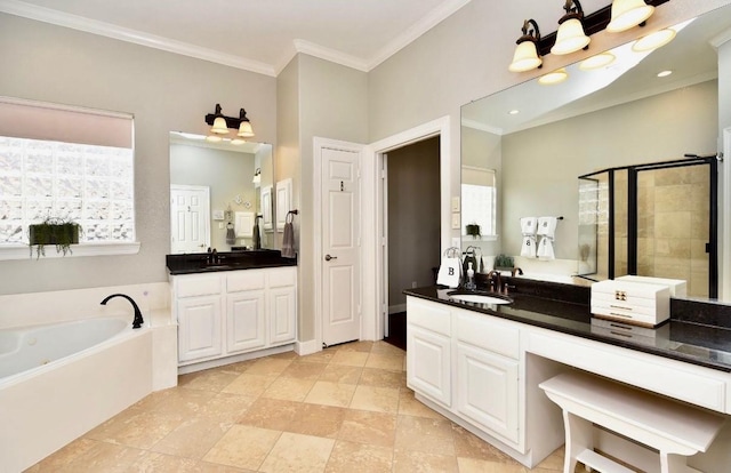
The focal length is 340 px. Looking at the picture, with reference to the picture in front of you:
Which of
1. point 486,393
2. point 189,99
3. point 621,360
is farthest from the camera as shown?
point 189,99

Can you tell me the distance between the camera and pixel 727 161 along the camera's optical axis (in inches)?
58.0

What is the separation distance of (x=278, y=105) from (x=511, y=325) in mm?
3306

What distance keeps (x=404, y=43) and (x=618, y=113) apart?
2.03 metres

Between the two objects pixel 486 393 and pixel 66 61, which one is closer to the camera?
pixel 486 393

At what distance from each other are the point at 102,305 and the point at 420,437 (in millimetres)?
2891

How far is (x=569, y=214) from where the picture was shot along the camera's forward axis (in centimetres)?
207

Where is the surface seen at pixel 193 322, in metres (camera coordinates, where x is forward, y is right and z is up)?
(2.92, -1.46, -0.73)

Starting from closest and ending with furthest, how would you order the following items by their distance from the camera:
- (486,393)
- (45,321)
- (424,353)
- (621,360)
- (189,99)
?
(621,360) → (486,393) → (424,353) → (45,321) → (189,99)

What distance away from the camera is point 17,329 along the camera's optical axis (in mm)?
2605

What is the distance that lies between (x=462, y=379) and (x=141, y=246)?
2.99 metres

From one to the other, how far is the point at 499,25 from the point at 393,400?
2.72 m

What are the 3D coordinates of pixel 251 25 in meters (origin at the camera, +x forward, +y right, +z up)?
(3.02, -1.00, 1.85)

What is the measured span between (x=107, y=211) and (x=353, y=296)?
2.43 m

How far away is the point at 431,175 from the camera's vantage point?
16.4ft

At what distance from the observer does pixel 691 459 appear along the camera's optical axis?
62.2 inches

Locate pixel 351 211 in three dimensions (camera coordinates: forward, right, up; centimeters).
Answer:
(367, -15, 26)

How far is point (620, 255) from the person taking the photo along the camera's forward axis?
5.99ft

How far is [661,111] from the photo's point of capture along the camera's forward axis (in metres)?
1.66

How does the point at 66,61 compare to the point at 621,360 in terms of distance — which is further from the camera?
the point at 66,61

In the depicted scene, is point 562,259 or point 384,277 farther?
point 384,277

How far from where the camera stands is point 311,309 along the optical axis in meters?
3.45

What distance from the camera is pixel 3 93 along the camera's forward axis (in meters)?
2.68
